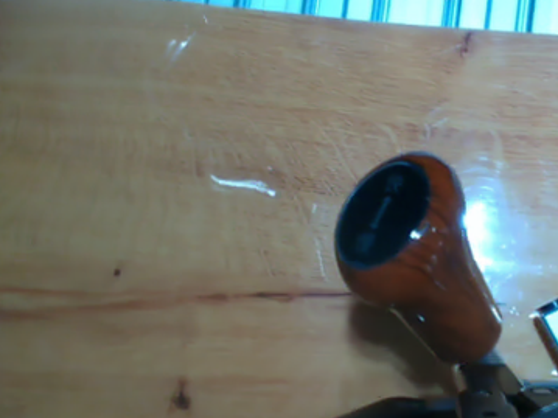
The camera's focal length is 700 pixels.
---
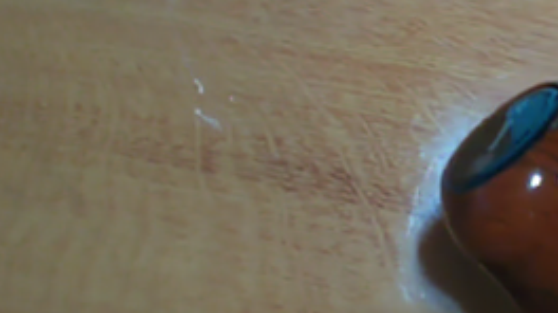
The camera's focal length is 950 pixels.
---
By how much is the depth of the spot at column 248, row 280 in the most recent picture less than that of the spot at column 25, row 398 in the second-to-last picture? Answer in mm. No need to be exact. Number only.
104
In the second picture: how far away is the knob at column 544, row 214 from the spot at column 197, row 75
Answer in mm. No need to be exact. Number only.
186
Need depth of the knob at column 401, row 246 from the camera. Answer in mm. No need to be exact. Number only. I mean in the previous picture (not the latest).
208
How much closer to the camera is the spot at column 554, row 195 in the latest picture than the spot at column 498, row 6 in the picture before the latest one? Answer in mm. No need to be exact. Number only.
231
